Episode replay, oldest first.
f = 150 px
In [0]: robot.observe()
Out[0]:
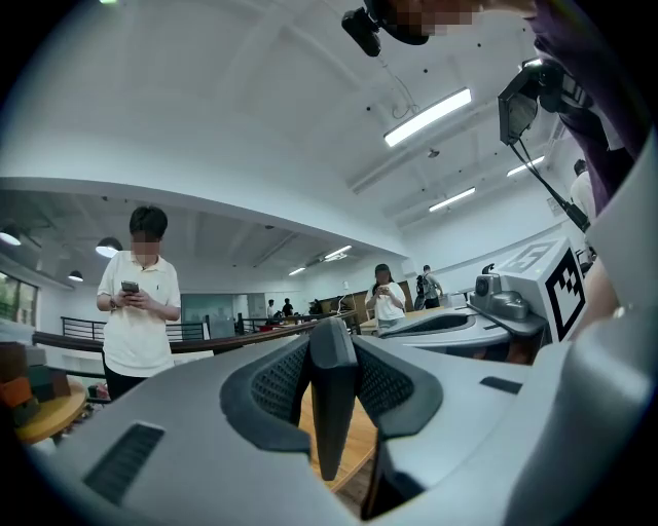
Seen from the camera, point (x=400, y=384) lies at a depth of 0.2ft.
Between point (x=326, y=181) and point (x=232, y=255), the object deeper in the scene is point (x=232, y=255).
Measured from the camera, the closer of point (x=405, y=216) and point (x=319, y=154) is point (x=319, y=154).
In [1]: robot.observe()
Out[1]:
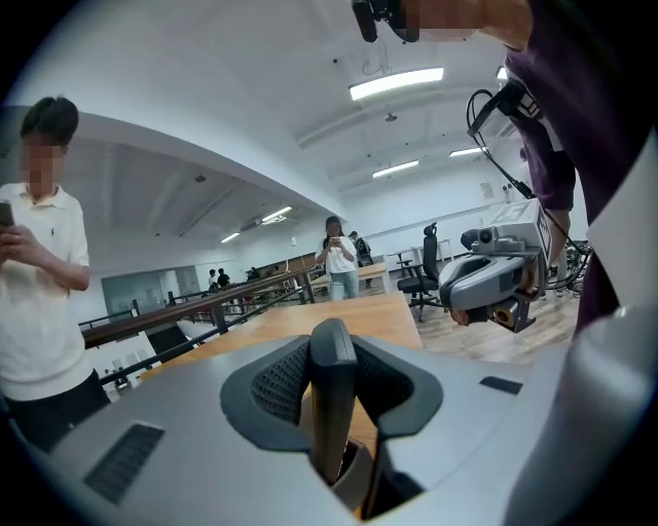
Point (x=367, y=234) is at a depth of 18.3ft.
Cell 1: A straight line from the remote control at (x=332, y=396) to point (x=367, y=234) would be 19.0ft long.
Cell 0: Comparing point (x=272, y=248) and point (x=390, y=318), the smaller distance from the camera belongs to point (x=390, y=318).
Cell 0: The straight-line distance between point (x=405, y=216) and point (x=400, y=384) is 18.8ft.
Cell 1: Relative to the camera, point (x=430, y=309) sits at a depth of 7.0ft.
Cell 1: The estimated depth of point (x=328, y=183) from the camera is 14.3ft.
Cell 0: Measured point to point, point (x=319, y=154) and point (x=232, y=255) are 15.6ft apart.
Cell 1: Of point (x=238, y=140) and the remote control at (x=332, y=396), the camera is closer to the remote control at (x=332, y=396).
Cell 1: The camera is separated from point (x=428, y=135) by 10.6ft.
